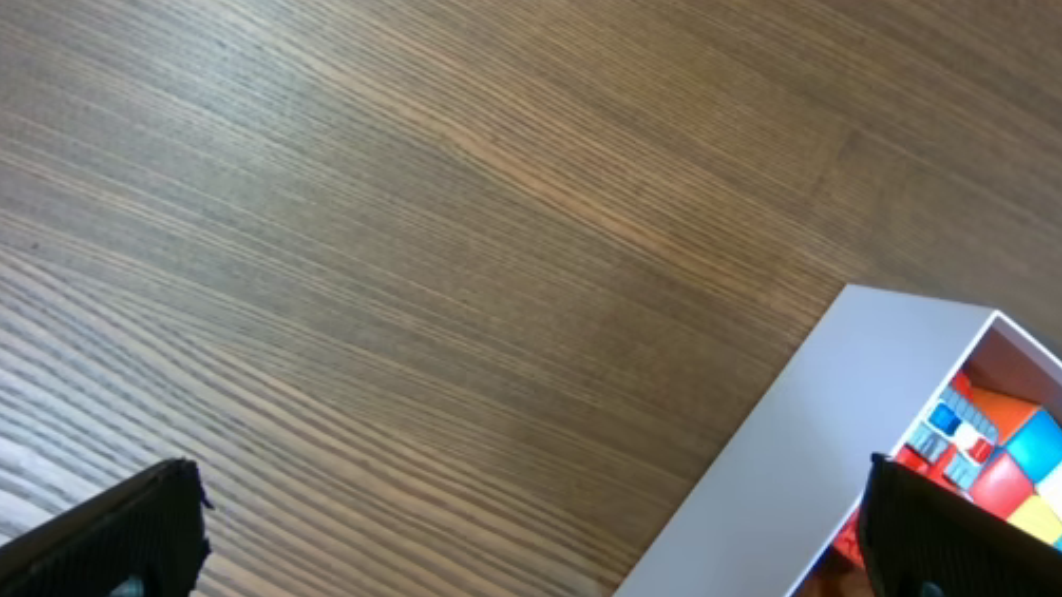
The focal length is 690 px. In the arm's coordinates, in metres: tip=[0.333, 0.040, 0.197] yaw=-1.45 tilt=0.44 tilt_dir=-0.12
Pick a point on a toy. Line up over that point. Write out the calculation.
Toy: pixel (987, 448)
Going straight down, the gripper lands at: (479, 314)
Offset right in the picture ≈ 0.193 m
Offset up in the picture ≈ -0.045 m
Picture right, in the arm's axes = (cos(yaw), sin(yaw)) = (cos(-1.45), sin(-1.45)) = (0.121, -0.993)
Picture up, in the arm's axes = (-sin(yaw), cos(yaw)) = (0.993, 0.121)
Move = offset right × picture right + offset up × picture up = 0.193 × (0.121, -0.993) + (-0.045) × (0.993, 0.121) = (-0.021, -0.197) m
Goal = tip + move = (0.333, 0.040) + (-0.021, -0.197) = (0.312, -0.157) m
Length of the move = √((-0.021)² + (-0.197)²) = 0.198 m
Lined up to begin with (within 0.02 m)? 0.198 ≥ 0.02, so no
